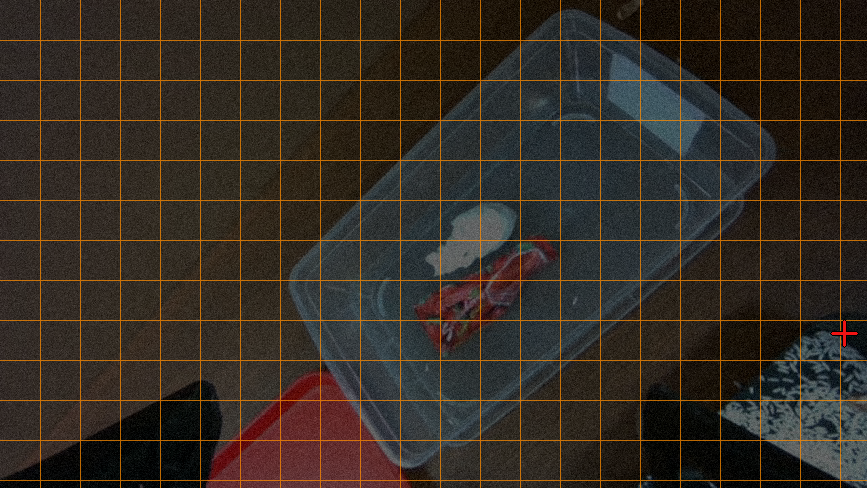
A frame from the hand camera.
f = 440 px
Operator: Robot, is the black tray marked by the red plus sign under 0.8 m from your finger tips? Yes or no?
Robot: yes
